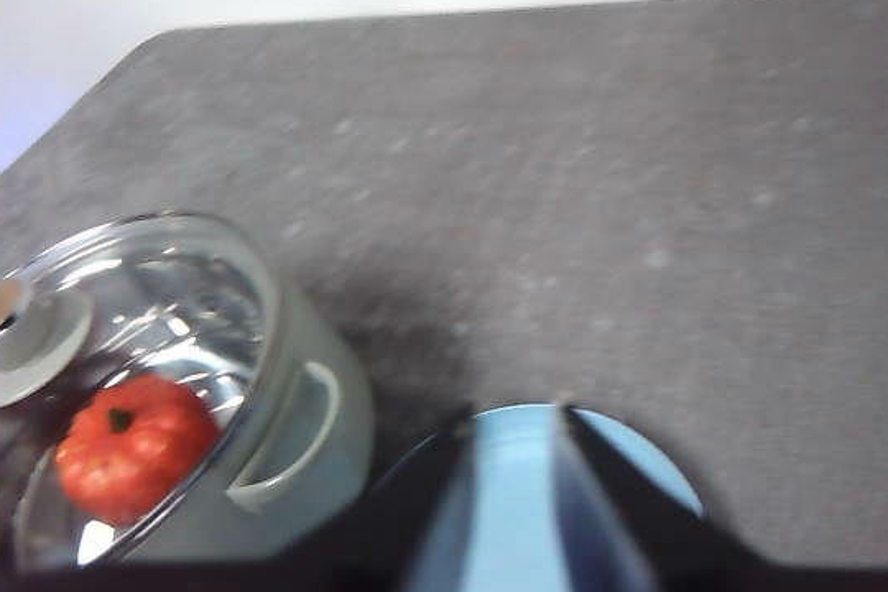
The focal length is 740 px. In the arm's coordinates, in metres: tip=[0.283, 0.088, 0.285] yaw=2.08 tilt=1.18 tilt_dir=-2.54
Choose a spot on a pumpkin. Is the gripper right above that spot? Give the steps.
Pumpkin: at (134, 446)
Where the gripper would land: below the picture
Offset right in the picture ≈ -0.236 m
Offset up in the picture ≈ 0.135 m
Picture right, in the arm's axes = (cos(yaw), sin(yaw)) = (cos(2.08), sin(2.08)) = (-0.487, 0.873)
Picture up, in the arm's axes = (-sin(yaw), cos(yaw)) = (-0.873, -0.487)
Move = offset right · picture right + offset up · picture up = -0.236 · (-0.487, 0.873) + 0.135 · (-0.873, -0.487) = (-0.003, -0.272) m
New position = tip + move = (0.283, 0.088) + (-0.003, -0.272) = (0.280, -0.184) m
Distance to move = √((-0.003)² + (-0.272)²) = 0.272 m
Lined up (within 0.02 m)? 0.272 ≥ 0.02, so no
